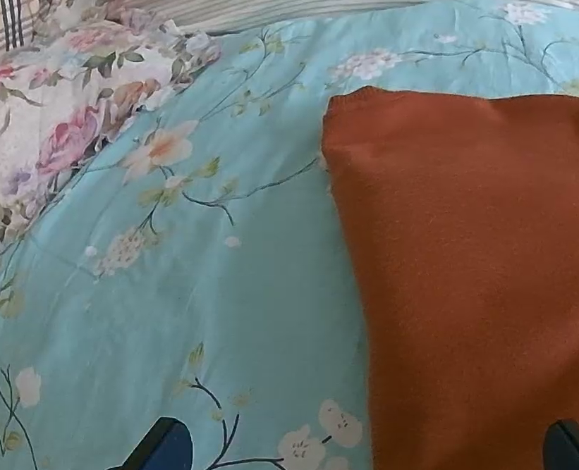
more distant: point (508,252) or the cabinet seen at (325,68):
Cabinet not found.
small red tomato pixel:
Can't see any small red tomato.
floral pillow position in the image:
(45,127)
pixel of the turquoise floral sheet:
(179,275)
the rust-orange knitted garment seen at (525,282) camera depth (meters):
0.185
